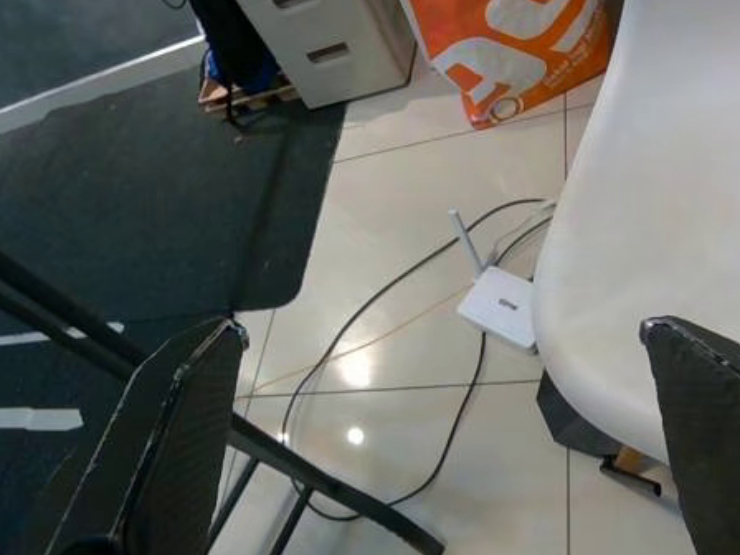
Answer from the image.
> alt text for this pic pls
View past two dark gripper fingers of a tiled floor with a small white router, a looping black cable, a white chair seat and a dark mat.
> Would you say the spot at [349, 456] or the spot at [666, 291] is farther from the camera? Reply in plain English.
Farther: the spot at [349, 456]
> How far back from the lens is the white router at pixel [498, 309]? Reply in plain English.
Depth: 99.5 cm.
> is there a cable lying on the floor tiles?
Yes, a dark cable loops across the light tiles.
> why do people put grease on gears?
Grease cuts friction and wear between the teeth, so the gears run smoother and last longer.
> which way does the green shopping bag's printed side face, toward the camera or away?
The bag is orange, not green, and a side with white printing faces the camera.
